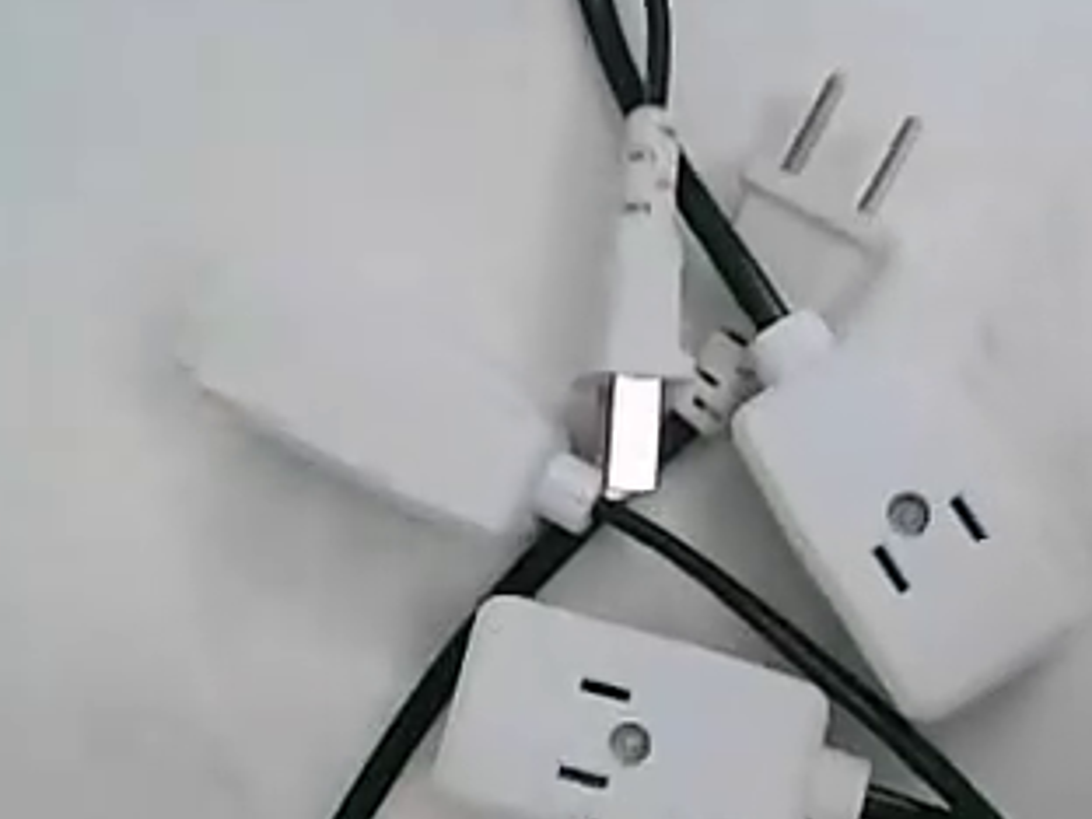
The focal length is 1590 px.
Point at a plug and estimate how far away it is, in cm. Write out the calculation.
Position in the image: (586, 719)
Opposite edges: (455, 691), (860, 800)
Size in pixels = sqrt((860 - 455)**2 + (800 - 691)**2) = 419 px
Real size ~ 5.3 cm
Depth = focal length * real size / size in pixels = 1590 * 5.3 / 419 = 20.1 cm
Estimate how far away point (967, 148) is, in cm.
19.8
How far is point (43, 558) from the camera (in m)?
0.215
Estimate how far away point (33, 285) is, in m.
0.209
